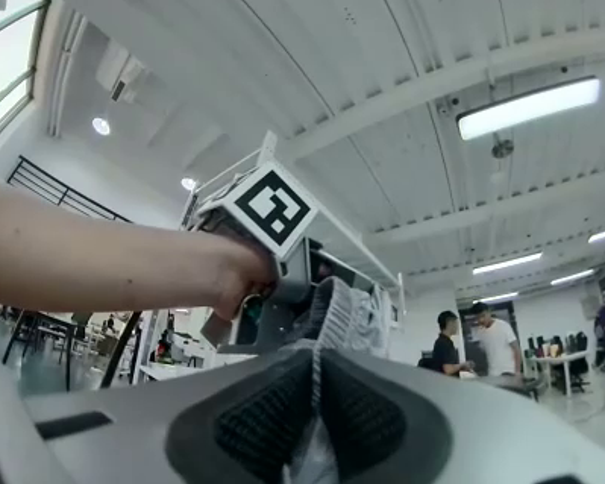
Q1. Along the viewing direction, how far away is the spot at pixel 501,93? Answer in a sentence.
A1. Measured from the camera, the spot at pixel 501,93 is 122cm away.

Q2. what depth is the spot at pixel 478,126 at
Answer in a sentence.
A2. Looking through the camera, the spot at pixel 478,126 is about 121cm away.

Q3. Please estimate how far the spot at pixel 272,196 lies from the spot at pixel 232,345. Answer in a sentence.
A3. The direct distance between the spot at pixel 272,196 and the spot at pixel 232,345 works out to 13cm.

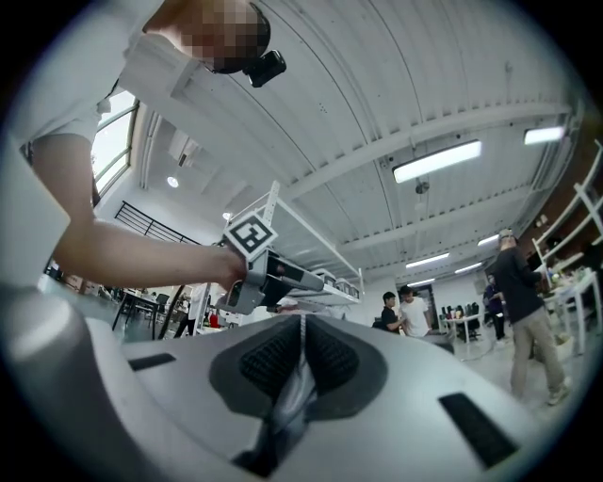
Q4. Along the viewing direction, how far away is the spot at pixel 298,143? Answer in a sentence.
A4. Measured from the camera, the spot at pixel 298,143 is 147cm away.

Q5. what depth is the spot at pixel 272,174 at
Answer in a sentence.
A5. Looking through the camera, the spot at pixel 272,174 is about 184cm away.

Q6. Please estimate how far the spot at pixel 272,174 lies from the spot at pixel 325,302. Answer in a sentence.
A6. The direct distance between the spot at pixel 272,174 and the spot at pixel 325,302 works out to 192cm.

